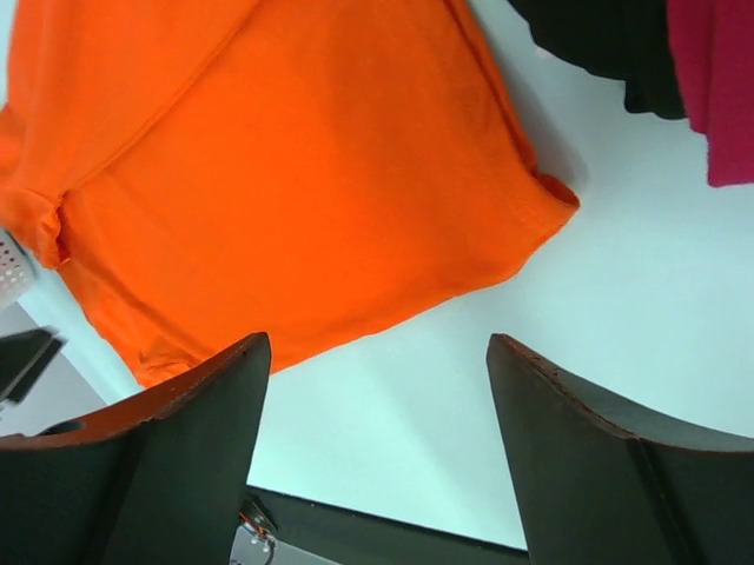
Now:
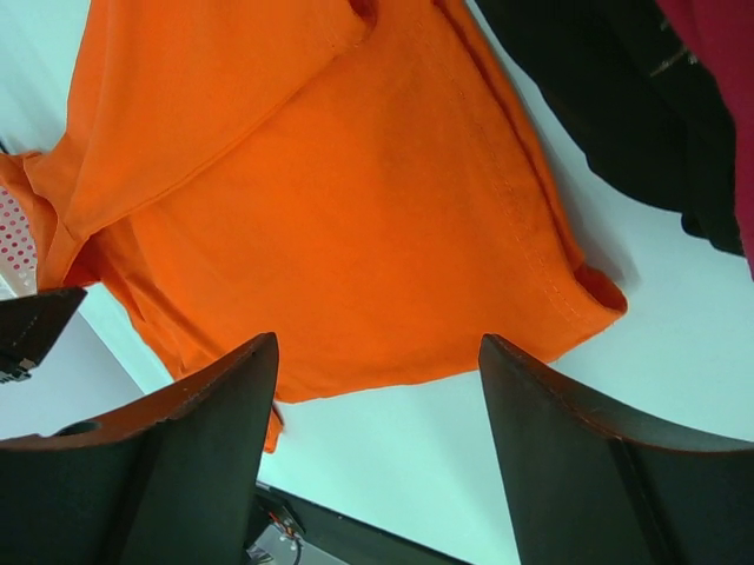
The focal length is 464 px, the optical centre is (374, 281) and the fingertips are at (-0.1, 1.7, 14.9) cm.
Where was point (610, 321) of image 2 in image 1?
[566, 219]
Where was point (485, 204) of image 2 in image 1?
[438, 115]
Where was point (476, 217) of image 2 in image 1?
[430, 131]
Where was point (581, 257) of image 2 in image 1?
[533, 153]
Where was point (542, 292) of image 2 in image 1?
[499, 196]
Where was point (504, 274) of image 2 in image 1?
[461, 189]
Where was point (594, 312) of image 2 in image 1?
[550, 209]
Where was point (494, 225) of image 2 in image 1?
[447, 136]
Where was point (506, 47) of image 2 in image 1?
out of view
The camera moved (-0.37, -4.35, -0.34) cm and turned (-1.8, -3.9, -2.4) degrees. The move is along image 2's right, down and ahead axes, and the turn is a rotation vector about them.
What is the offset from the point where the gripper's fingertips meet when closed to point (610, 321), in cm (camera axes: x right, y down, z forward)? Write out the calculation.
In image 1: (566, 219)
Lens distortion: small
Without the rotation = (566, 219) rotated by (1.8, 3.9, 2.4) degrees = (608, 211)
Parallax in y = 211 - 321 = -110 px
Pixels from centre = 211 - 281 = -70 px
Depth = (focal length * move down - pixels from centre * move ahead) / parallax = (464 * (-4.35) - (-70) * (-0.34)) / (-110) = (-2018.4 - 23.8) / (-110) = -2042.2 / (-110) = 18.6 cm
Right of the camera ~ 9.7 cm
Down from the camera ~ 1.7 cm
Offset = (right, down, depth) - fingertips = (9.7, 1.7, 18.6) - (-0.1, 1.7, 14.9) = (9.8, 0.0, 3.7) cm
Between the fingers? no
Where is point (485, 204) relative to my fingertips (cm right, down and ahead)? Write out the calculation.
In image 1: (438, 115)
Lens distortion: small
Without the rotation = (438, 115) rotated by (1.8, 3.9, 2.4) degrees = (479, 100)
Parallax in y = 100 - 204 = -104 px
Pixels from centre = 100 - 281 = -181 px
Depth = (focal length * move down - pixels from centre * move ahead) / parallax = (464 * (-4.35) - (-181) * (-0.34)) / (-104) = (-2018.4 - 61.54) / (-104) = -2079.94 / (-104) = 20.0 cm
Right of the camera = (x - centre x) * depth / focal length = (485 - 374) * 20.0 / 464 = 4.8 cm
Down from the camera = (y - centre y) * depth / focal length = (204 - 281) * 20.0 / 464 = -3.3 cm
Offset = (right, down, depth) - fingertips = (4.8, -3.3, 20.0) - (-0.1, 1.7, 14.9) = (4.9, -5.0, 5.1) cm
Between the fingers? no
